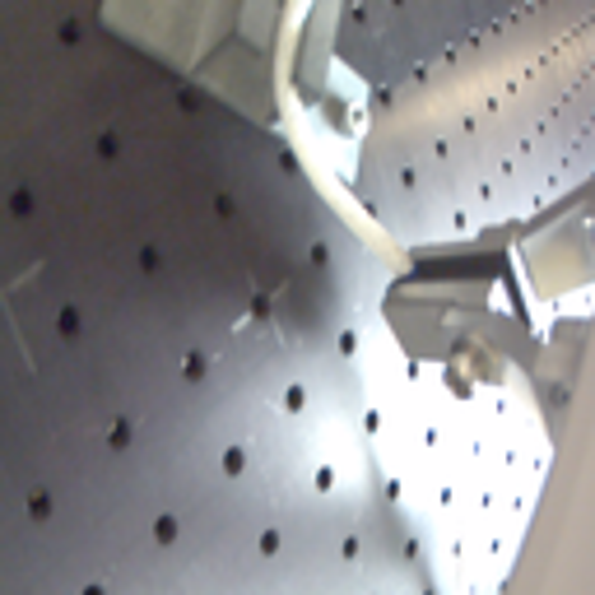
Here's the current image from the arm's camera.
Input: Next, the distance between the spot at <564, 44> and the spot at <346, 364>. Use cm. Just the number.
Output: 24.9
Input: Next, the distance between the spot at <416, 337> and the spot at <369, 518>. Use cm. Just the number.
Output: 6.6
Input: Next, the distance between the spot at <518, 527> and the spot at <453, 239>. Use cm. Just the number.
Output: 13.1
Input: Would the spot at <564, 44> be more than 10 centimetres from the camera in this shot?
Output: Yes.
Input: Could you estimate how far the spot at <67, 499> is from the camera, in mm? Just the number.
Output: 108
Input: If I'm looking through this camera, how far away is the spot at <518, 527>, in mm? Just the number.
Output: 237
